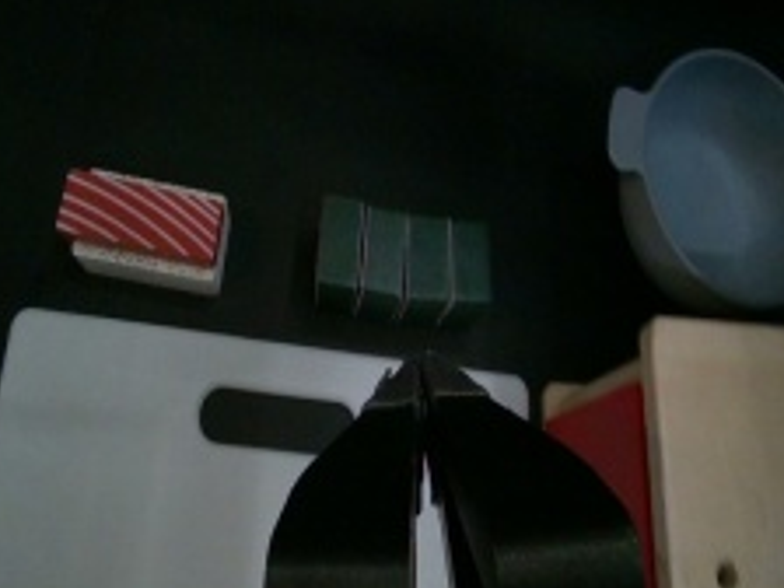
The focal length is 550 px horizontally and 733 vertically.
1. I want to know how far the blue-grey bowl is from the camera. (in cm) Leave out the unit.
34.0
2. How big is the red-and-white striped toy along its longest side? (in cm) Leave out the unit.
8.0
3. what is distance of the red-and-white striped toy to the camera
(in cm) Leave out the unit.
26.5
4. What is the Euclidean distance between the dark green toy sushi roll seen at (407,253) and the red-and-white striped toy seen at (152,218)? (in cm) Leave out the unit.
12.6
